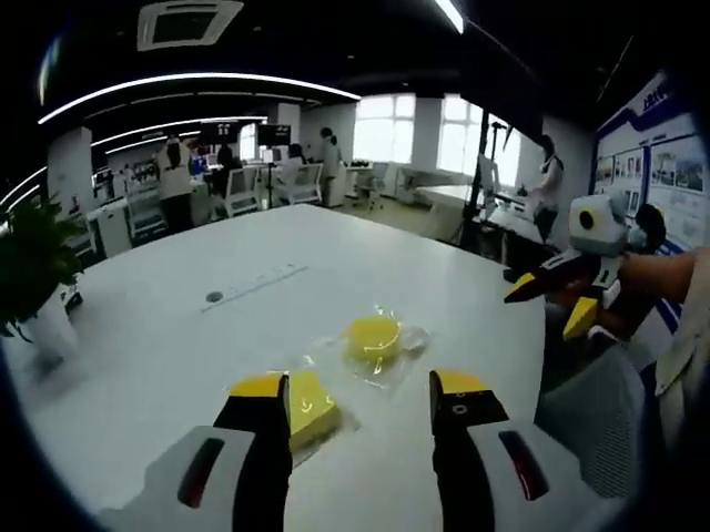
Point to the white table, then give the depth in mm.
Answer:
(166, 344), 292 mm

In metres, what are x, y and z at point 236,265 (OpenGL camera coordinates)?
(-0.325, 0.002, -0.565)

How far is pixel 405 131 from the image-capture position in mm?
4532

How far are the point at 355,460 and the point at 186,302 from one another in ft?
1.464

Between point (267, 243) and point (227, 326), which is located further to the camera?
point (267, 243)

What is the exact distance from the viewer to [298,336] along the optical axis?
0.369 metres

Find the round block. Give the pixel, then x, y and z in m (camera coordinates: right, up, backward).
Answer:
(373, 337), at (0.020, -0.103, -0.328)

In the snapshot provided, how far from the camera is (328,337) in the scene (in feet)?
1.225

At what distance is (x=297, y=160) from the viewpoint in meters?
2.724

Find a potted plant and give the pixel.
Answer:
(33,266)

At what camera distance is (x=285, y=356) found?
32.5 centimetres

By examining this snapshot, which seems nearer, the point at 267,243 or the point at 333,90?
the point at 267,243

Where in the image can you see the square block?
(315,406)

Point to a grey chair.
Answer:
[599, 411]

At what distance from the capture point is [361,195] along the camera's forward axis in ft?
15.958

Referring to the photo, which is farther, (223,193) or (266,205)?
(266,205)

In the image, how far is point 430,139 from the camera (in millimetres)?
4270

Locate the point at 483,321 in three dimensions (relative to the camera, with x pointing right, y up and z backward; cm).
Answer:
(25.1, -11.3, -42.2)

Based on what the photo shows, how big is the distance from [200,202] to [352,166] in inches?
127.06

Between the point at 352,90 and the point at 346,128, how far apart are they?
1.062 meters

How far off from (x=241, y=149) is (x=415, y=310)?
6845mm

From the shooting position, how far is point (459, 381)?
0.279 ft
